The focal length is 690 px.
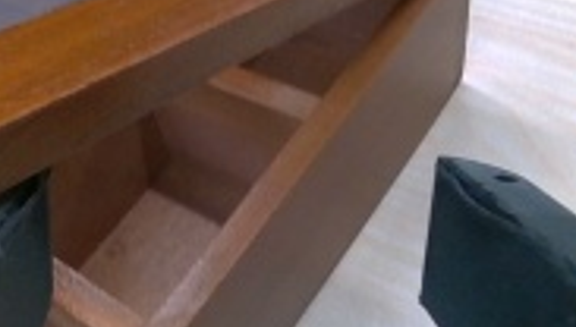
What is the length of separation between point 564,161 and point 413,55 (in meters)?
0.06

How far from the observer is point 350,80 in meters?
0.16

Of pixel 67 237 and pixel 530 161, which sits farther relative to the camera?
pixel 530 161

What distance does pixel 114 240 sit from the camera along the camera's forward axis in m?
0.20

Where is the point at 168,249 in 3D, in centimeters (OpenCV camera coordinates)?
(-3.5, 2.5, 19.5)

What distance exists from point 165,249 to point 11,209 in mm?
118

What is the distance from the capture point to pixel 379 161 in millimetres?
186

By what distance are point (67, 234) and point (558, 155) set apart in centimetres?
13.9

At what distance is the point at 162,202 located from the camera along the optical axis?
0.671 ft

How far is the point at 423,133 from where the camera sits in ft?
0.69

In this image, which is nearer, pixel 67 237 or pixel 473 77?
pixel 67 237

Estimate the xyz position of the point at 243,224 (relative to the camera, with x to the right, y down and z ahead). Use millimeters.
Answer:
(-9, 13, 140)

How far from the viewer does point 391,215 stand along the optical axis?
19.9 centimetres

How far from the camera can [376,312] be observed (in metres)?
0.18

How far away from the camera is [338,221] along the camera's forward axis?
0.18 meters

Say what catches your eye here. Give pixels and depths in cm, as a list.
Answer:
- box wall (272,243): 14.7 cm

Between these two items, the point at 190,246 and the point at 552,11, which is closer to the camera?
the point at 190,246

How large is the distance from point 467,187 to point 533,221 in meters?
0.01
